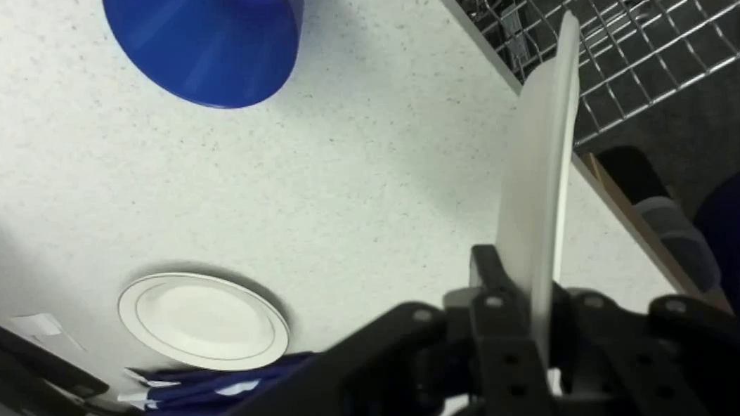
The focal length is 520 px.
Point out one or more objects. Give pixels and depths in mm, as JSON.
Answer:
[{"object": "plate", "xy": [539, 180], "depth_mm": 145}]

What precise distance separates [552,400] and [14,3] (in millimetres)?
350

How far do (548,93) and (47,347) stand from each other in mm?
619

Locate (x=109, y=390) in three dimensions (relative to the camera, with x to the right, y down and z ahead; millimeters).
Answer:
(-314, 221, 641)

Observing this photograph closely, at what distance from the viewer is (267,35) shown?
0.878ft

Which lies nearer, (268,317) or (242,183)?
(242,183)

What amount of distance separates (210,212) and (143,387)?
327mm

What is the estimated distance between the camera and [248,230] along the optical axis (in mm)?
422

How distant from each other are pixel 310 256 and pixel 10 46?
24.3 cm

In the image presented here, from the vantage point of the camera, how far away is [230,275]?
46.5cm

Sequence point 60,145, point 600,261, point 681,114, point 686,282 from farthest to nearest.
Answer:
point 681,114 > point 686,282 > point 600,261 > point 60,145

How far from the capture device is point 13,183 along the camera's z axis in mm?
407

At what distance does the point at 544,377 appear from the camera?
0.295 feet

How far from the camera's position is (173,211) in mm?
414

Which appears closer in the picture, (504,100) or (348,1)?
(348,1)

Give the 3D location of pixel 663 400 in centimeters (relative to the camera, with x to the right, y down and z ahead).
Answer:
(4.9, 3.2, 8.3)

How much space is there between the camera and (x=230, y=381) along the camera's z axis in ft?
1.878

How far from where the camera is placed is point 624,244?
0.397m
